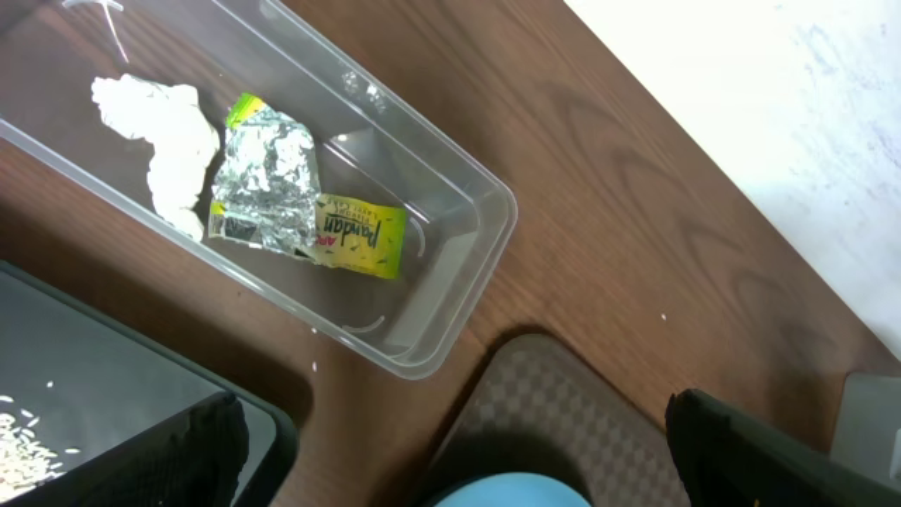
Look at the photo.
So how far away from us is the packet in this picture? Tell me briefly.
About 331 mm from the camera.
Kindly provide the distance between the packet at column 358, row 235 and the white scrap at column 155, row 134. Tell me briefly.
Around 139 mm.
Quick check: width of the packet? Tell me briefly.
The packet: about 64 mm.
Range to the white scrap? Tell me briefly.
Looks like 275 mm.
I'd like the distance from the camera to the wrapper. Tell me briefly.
298 mm, roughly.
